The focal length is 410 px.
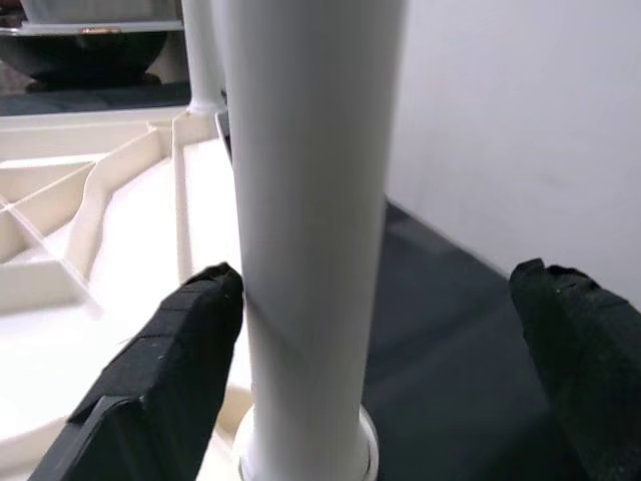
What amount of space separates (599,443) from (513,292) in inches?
1.46

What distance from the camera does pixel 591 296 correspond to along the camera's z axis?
0.077 metres

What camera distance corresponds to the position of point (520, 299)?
0.313ft

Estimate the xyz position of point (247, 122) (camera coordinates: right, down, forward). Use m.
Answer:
(-0.013, -0.021, 0.073)

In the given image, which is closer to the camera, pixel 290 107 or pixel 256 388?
pixel 290 107

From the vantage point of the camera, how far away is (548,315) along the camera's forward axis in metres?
0.083

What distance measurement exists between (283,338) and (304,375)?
1.0cm

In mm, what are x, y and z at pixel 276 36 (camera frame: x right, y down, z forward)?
(-7, -31, 62)

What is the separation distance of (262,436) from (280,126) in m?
0.084

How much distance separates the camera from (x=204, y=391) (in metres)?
0.075

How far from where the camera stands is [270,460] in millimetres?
110

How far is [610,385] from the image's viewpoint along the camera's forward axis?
6.6 centimetres

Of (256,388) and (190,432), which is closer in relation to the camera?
(190,432)

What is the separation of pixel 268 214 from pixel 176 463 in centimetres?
4.6

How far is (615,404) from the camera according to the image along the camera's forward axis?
0.066 m

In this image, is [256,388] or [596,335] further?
[256,388]

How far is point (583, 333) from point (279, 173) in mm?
62

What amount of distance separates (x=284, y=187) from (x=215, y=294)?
26 millimetres

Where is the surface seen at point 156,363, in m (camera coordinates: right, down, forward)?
(-0.025, 0.020, 0.062)

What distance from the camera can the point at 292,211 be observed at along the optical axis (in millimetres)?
77

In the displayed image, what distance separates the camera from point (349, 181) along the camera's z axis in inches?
2.94
